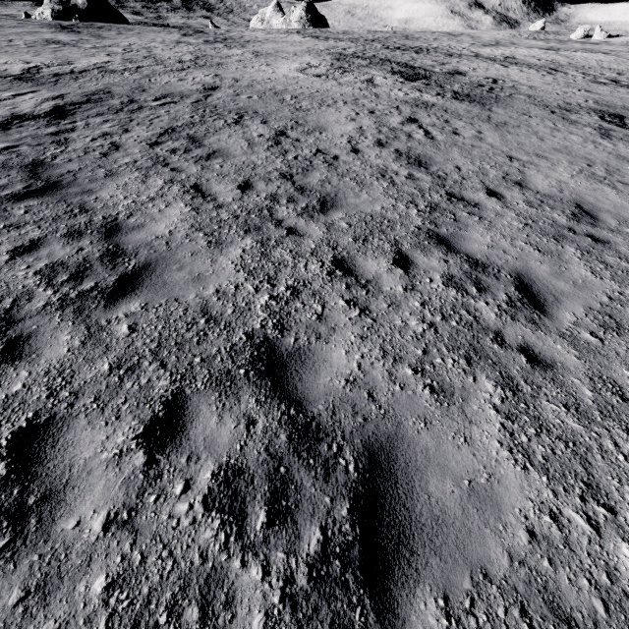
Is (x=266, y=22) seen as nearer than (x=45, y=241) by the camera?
No

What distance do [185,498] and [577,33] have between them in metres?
100

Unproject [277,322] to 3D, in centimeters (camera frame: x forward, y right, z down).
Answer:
(397, -47, 11)

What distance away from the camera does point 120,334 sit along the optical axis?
3.59 m

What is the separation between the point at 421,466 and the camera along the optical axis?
2.75m

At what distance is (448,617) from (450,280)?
3.97 m

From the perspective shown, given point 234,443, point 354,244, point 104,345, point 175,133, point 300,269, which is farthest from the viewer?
point 175,133

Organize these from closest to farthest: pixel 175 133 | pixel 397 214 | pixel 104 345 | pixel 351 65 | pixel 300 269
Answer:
pixel 104 345 < pixel 300 269 < pixel 397 214 < pixel 175 133 < pixel 351 65

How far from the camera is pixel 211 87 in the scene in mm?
15703

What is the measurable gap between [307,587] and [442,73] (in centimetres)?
3120

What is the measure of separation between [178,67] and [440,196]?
22052 mm

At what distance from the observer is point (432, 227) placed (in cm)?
614

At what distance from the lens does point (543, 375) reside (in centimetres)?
358

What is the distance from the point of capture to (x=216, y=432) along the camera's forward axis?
9.21 ft

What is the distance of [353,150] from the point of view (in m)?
9.39

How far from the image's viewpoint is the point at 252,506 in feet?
7.84

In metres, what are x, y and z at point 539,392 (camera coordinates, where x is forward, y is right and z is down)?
(3.41, 2.43, 0.85)

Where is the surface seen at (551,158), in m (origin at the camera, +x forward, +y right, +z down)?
(9.64, 7.28, -4.78)

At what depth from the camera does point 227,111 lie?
1229 centimetres

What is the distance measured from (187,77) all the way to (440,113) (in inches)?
556

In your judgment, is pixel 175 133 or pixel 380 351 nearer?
pixel 380 351

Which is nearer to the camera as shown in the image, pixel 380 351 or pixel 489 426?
pixel 489 426

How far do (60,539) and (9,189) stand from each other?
287 inches
